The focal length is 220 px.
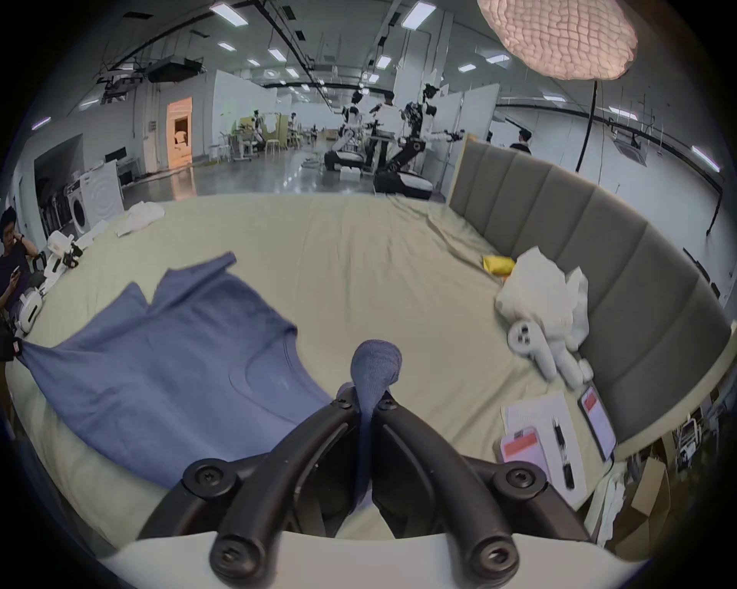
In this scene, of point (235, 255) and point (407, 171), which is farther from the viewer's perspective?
point (407, 171)

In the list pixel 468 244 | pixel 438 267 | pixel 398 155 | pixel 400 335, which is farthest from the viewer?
pixel 398 155

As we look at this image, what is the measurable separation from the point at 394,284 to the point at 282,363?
0.254m

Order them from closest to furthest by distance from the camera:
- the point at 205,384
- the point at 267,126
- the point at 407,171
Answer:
the point at 205,384, the point at 407,171, the point at 267,126

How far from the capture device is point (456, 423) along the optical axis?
230mm

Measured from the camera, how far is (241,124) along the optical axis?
4291 mm

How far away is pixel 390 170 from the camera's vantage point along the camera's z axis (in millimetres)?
2280

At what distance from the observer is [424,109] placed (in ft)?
5.445

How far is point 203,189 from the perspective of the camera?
8.523 feet

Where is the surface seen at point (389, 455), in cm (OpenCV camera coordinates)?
(0.8, 6.3, 7.0)

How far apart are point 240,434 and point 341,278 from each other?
1.030 ft

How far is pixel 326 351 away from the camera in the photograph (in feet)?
0.951

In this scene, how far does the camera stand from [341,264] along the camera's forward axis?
451 mm

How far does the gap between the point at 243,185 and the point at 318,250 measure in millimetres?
3221

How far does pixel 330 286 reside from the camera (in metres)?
0.393

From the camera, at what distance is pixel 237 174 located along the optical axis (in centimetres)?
322.5

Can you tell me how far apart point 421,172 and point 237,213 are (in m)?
3.971

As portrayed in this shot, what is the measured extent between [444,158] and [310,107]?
449.9 cm

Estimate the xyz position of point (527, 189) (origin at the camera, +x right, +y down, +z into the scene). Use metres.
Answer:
(0.466, -0.311, 0.481)

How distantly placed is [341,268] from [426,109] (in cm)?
229.0

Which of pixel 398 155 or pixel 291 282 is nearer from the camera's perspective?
pixel 291 282

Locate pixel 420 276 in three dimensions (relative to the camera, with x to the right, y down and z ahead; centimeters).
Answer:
(11.0, -4.0, 46.0)

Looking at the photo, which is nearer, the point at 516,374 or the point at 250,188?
the point at 516,374
